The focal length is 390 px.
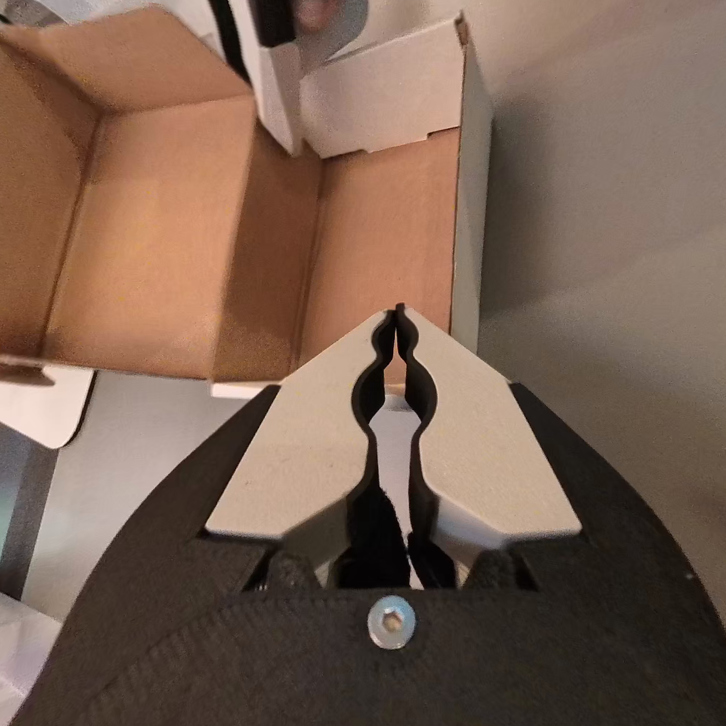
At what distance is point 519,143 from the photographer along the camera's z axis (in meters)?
0.179

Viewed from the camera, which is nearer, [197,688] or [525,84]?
[197,688]

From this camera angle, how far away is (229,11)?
0.579 feet

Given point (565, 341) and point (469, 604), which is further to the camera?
point (565, 341)

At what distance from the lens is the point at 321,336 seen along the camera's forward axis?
0.713ft

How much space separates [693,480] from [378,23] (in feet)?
0.981

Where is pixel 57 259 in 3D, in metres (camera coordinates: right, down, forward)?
(-0.160, -0.055, 0.220)

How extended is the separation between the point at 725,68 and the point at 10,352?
1.121ft

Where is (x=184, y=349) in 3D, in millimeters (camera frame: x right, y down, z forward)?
(-81, -6, 188)

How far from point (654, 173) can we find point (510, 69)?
0.306 feet

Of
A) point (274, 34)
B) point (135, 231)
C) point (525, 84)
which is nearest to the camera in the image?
point (274, 34)

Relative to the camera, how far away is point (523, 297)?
16.7cm

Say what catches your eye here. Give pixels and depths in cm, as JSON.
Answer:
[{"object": "mailer box", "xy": [472, 190], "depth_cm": 15.8}]

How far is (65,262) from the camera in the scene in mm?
223

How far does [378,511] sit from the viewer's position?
18.1 centimetres

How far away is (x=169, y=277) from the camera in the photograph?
19.7cm

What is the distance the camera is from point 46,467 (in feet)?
1.128

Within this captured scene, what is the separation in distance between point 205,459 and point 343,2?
0.187m
